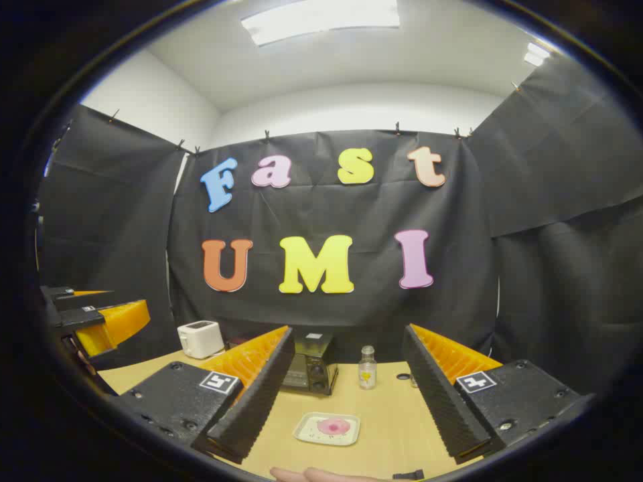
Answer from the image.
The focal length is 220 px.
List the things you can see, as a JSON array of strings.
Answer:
["colourful letters", "black cloth backdrop", "ceiling light", "white toaster", "dark appliance", "clear bottle", "tray with a pink item", "table", "orange and black gripper fingers", "human hand"]
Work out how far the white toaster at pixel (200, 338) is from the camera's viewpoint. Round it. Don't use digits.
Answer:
Seventy-nine centimetres.
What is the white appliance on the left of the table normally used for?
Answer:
Toasting bread
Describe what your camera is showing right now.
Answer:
Your gripper's orange and black fingers reach over a light wooden table holding a few household items, in front of a black cloth backdrop with colourful letters on it.
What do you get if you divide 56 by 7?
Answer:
Dividing 56 by 7 gives 8.
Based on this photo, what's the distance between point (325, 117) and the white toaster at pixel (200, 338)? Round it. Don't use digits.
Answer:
One hundred eighty-four centimetres.
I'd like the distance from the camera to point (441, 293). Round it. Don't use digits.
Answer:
Eighty-seven centimetres.
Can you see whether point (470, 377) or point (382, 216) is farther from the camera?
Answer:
Point (382, 216).
